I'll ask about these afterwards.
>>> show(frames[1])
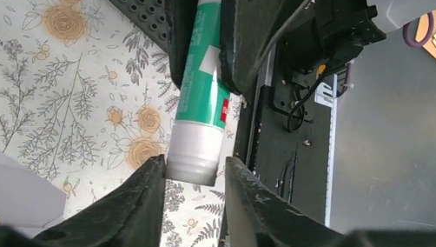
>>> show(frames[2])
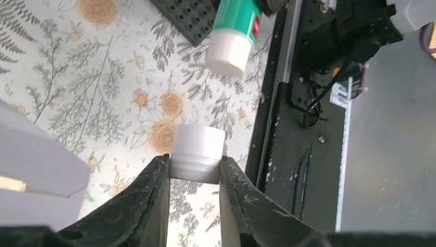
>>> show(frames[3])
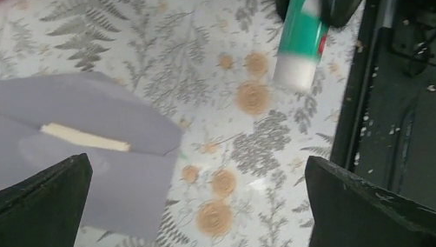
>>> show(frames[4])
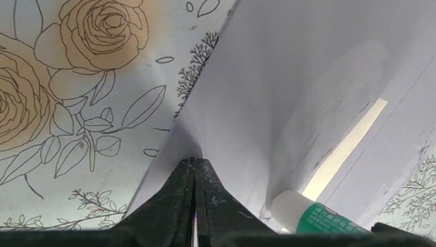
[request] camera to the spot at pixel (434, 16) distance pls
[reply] 0.168 metres
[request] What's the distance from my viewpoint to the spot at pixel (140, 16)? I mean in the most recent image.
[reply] 0.112 metres
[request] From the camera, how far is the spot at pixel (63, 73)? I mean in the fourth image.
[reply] 0.111 metres
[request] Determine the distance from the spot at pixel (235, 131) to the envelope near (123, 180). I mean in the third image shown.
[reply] 0.140 metres
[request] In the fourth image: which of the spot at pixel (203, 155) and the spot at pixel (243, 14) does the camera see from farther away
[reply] the spot at pixel (203, 155)
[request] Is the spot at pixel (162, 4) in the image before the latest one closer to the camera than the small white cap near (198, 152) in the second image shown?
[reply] nope
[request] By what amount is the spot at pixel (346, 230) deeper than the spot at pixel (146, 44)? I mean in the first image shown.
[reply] 0.079 metres
